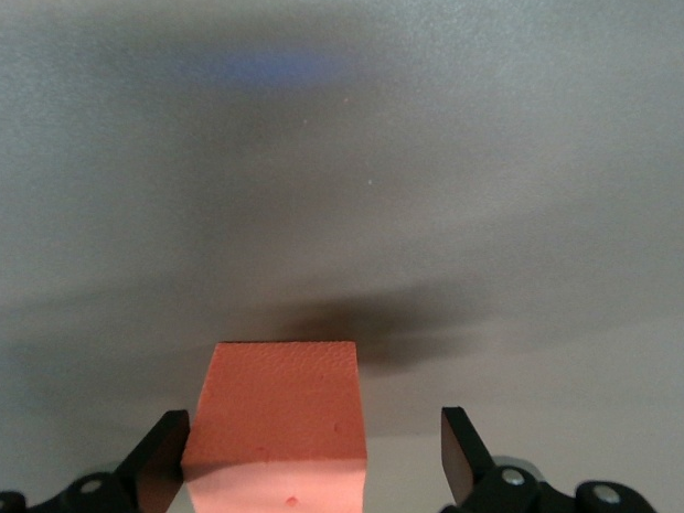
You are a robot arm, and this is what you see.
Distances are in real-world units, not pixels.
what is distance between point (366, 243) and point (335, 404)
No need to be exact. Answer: 60 mm
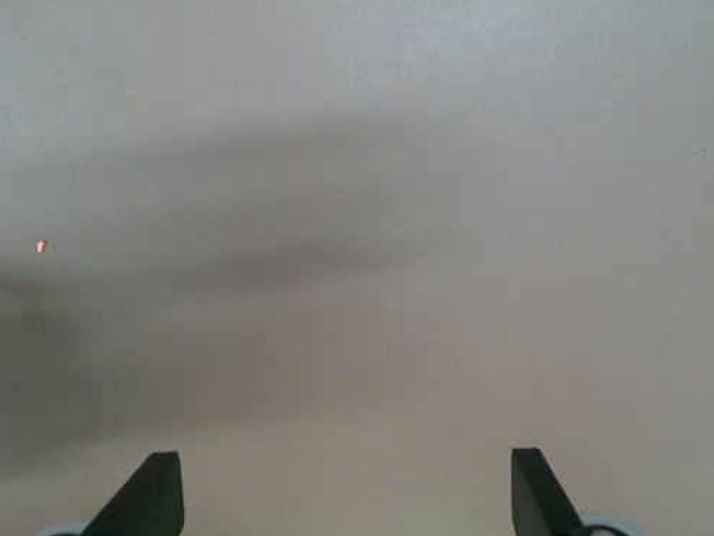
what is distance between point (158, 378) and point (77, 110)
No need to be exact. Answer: 283 mm
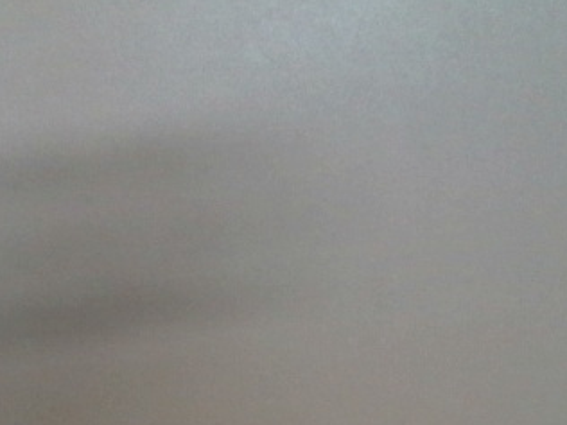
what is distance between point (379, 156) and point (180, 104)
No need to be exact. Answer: 154 mm
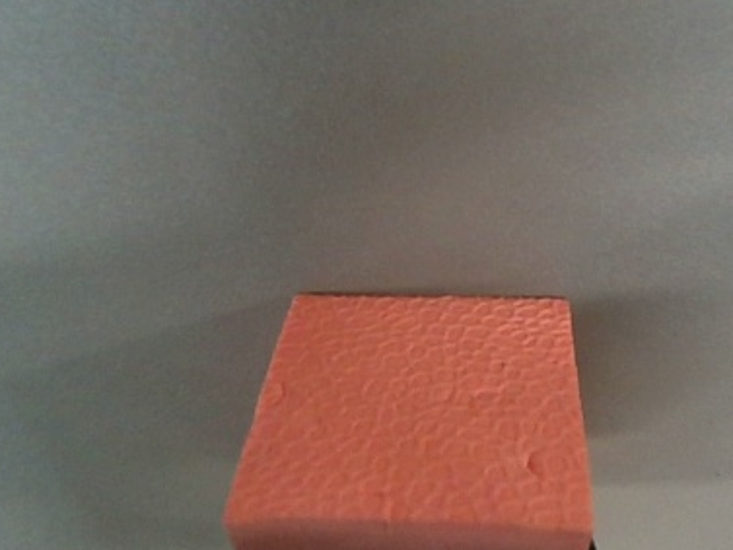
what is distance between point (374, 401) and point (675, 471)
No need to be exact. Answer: 92 mm
